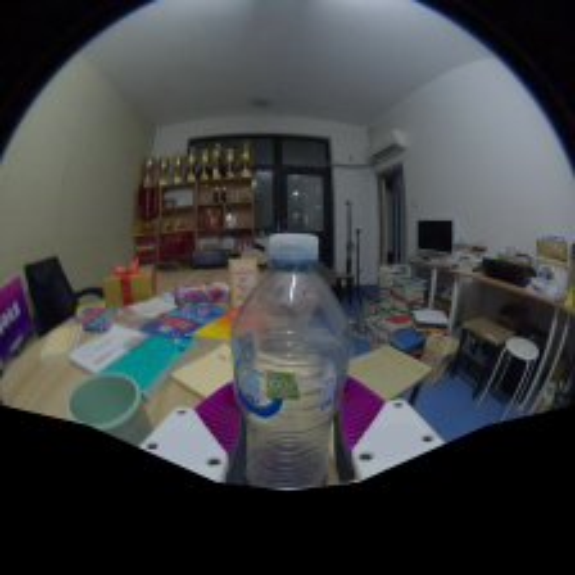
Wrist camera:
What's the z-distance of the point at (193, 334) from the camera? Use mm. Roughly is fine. 463
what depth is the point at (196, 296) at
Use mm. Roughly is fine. 723
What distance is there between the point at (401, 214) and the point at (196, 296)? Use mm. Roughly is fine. 3243
